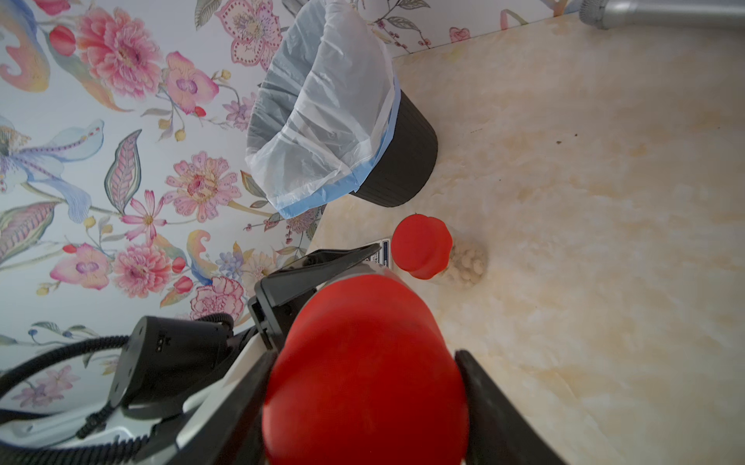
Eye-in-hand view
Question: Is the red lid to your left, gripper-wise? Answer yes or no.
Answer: No.

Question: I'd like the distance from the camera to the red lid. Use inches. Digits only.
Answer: 11.7

